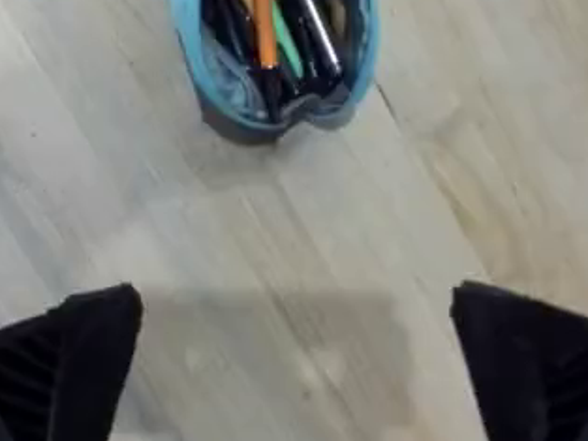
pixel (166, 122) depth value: 439 mm
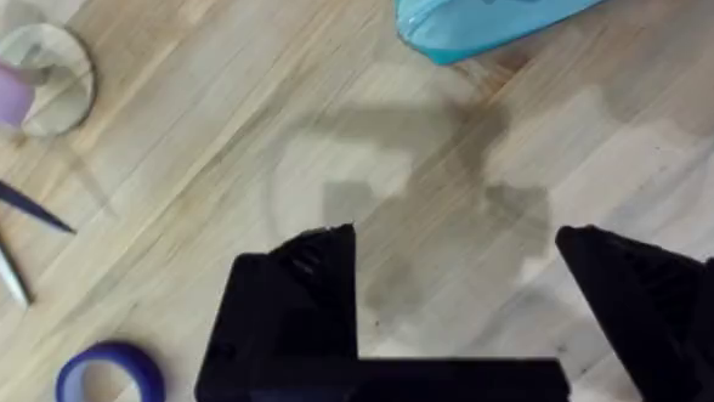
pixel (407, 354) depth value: 400 mm
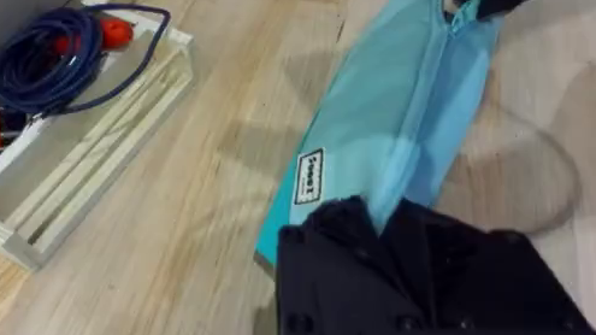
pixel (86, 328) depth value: 234 mm
